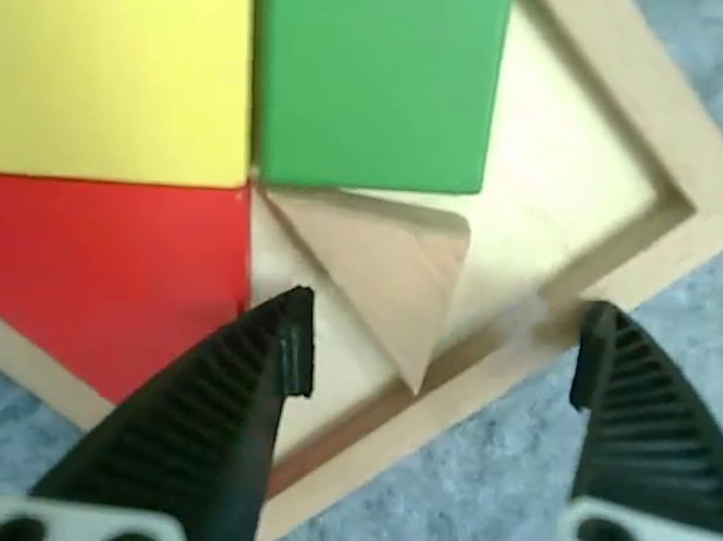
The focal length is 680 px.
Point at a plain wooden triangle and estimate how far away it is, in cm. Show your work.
Location: (379, 263)
Edges: (342, 290), (444, 211)
Span in pixels = sqrt((444 - 342)^2 + (290 - 211)^2) = 129 px
Physical span ≈ 2.2 cm
Distance from the camera = focal length * physical span / span in pixels = 680 * 2.2 / 129 = 11.6 cm
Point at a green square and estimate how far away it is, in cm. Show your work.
Location: (379, 68)
Edges: (260, 64), (497, 77)
Span in pixels = sqrt((497 - 260)^2 + (77 - 64)^2) = 237 px
Physical span ≈ 3.6 cm
Distance from the camera = focal length * physical span / span in pixels = 680 * 3.6 / 237 = 10.3 cm
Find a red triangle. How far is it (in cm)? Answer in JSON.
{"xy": [53, 257], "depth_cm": 11.7}
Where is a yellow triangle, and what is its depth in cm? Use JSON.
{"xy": [99, 47], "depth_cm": 10.2}
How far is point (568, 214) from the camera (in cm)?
11.8
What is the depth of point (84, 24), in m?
0.101
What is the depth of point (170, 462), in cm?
8.3
